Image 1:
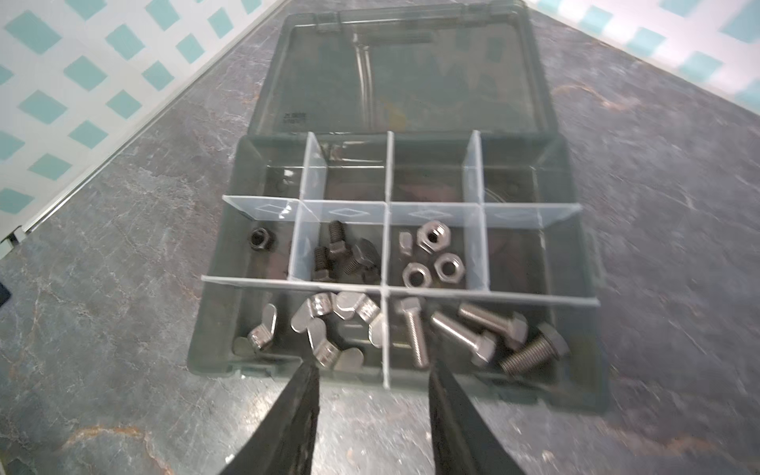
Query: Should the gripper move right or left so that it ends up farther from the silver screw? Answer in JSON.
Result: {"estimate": "left"}
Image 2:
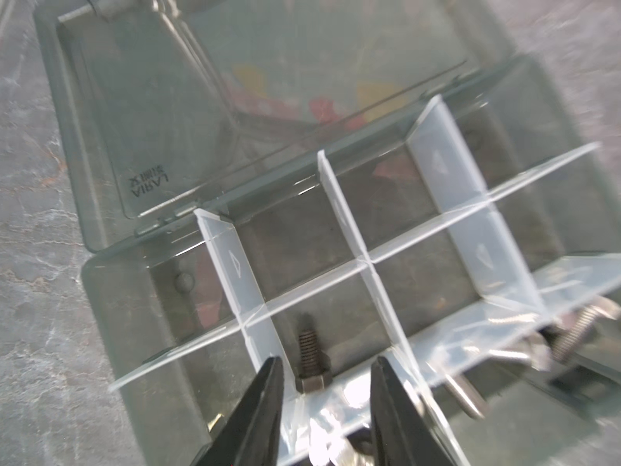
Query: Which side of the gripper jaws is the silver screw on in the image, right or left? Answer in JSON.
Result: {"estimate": "right"}
